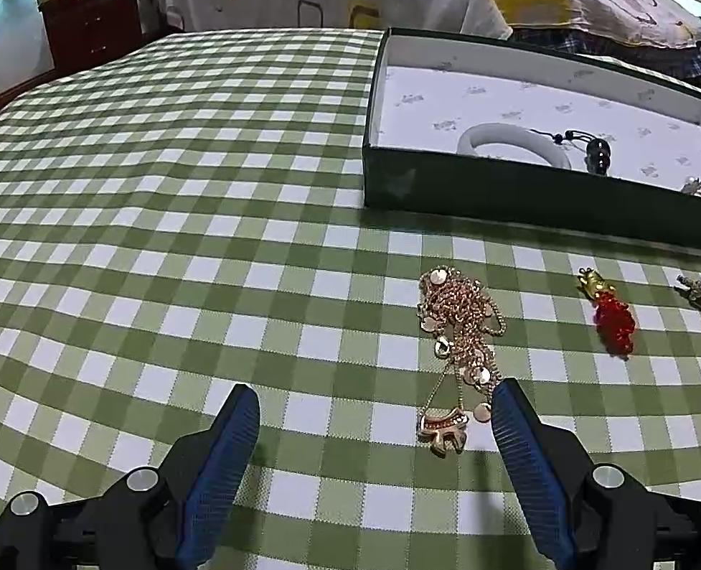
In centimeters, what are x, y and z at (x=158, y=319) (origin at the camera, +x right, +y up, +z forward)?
(-7.8, -1.4, 16.6)

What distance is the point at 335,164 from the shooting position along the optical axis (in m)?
0.24

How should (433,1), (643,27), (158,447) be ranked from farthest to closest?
(643,27), (433,1), (158,447)

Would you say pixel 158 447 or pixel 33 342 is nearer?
pixel 158 447

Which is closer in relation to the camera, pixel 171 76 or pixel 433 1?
pixel 171 76

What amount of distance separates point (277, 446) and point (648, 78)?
422 millimetres

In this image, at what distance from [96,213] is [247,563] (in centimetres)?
19.4

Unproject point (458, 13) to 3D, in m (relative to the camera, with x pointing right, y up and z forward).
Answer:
(0.141, 0.366, 0.500)

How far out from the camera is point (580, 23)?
0.58 metres

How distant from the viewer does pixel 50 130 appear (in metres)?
0.29

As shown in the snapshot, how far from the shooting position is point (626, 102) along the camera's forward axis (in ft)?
1.06

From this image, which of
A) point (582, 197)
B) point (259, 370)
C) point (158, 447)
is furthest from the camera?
point (582, 197)

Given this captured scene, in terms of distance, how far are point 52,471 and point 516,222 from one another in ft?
0.75

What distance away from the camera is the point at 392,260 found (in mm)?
189

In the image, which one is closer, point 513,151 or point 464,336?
point 464,336

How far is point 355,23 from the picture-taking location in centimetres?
67.3

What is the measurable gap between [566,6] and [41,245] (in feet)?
2.47

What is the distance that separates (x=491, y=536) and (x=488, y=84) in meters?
0.33

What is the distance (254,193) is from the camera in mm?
221

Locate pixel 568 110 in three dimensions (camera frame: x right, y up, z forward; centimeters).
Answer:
(17.2, 14.0, 30.0)

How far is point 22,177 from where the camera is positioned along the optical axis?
0.24 metres

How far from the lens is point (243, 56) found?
1.206ft

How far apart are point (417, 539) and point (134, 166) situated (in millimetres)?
248
